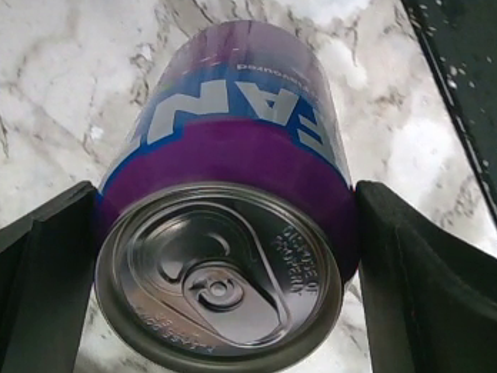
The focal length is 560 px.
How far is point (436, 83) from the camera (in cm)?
25.6
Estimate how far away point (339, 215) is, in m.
0.130
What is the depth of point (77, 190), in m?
0.144
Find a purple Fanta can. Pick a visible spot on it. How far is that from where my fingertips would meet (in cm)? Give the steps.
Where the fingertips would meet: pixel (227, 196), depth ≈ 14.9 cm
Purple Fanta can: pixel (229, 257), depth ≈ 9.3 cm
Forward = object depth - fingertip depth = 9.3 - 14.9 = -5.6 cm
Right of the fingertips ≈ 0.3 cm
Down from the fingertips ≈ 0.3 cm
Straight-line distance = √(forward² + right² + down²) = √((-5.6)² + 0.3² + 0.3²) = 5.6 cm
